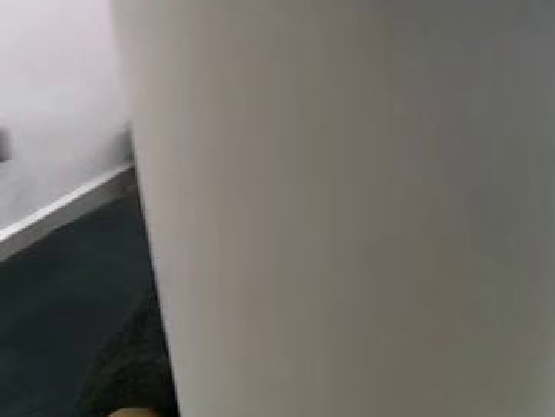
- the spot at pixel [491, 200] camera depth: 5cm
- depth to the leg at [418, 179]: 5cm
- camera depth of the spot at pixel [386, 346]: 6cm
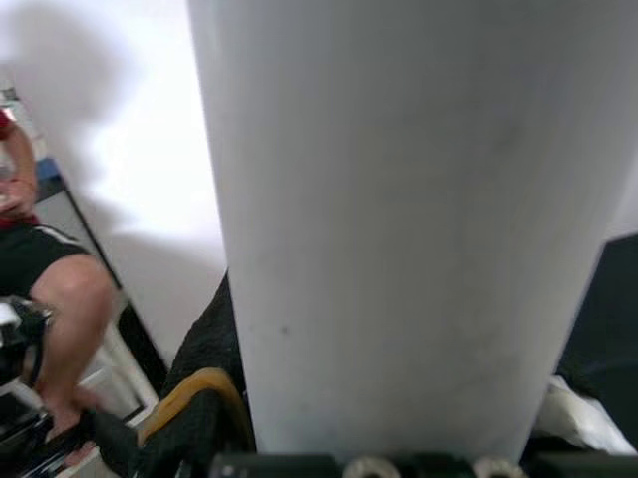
- the spot at pixel [3, 360] camera depth: 22cm
- depth to the leg at [76, 311]: 83cm
- camera depth of the spot at pixel [174, 396]: 7cm
